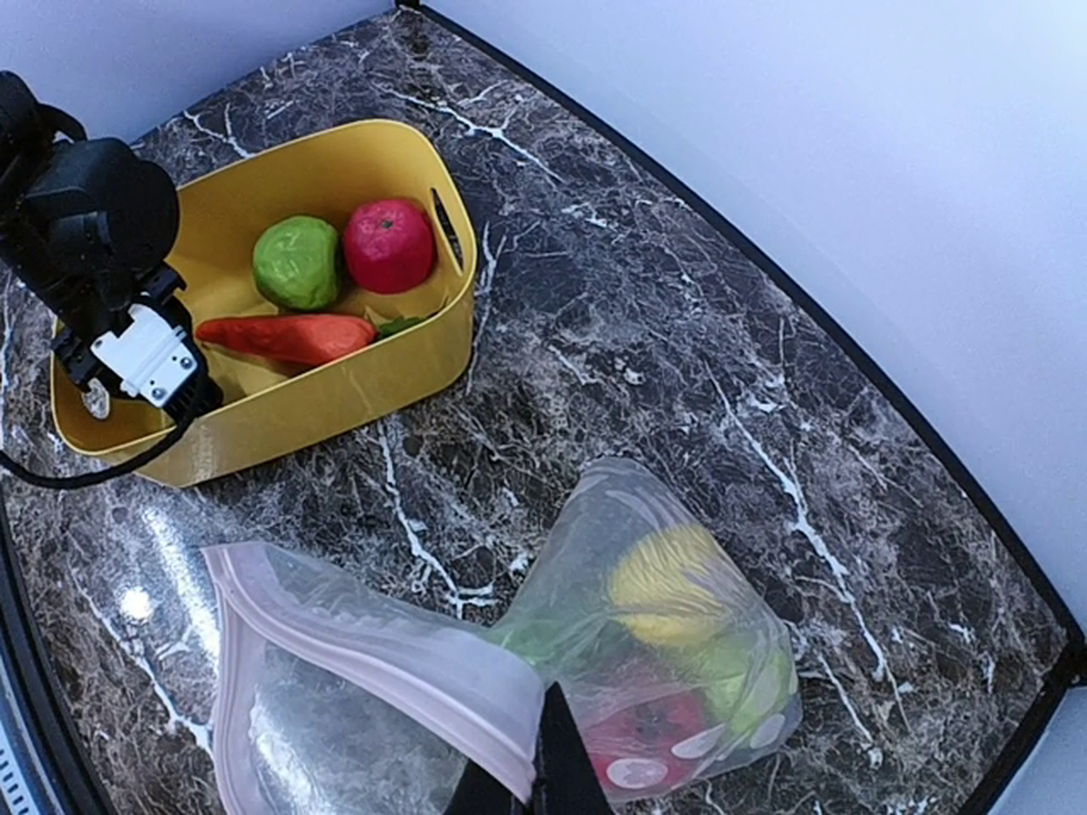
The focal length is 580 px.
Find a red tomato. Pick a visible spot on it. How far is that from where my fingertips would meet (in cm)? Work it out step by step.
Where the fingertips would meet: at (529, 703), depth ≈ 9.4 cm
Red tomato: at (386, 236), depth ≈ 41.5 cm
Forward = object depth - fingertip depth = 41.5 - 9.4 = 32.1 cm
Right of the fingertips ≈ -10.6 cm
Down from the fingertips ≈ -18.0 cm
Straight-line distance = sqrt(forward^2 + right^2 + down^2) = sqrt(32.1^2 + (-10.6)^2 + (-18.0)^2) = 38.3 cm
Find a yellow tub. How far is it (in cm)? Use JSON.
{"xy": [277, 411], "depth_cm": 34.7}
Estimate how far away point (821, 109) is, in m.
0.36
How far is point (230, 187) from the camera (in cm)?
39.6
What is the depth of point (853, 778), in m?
0.31
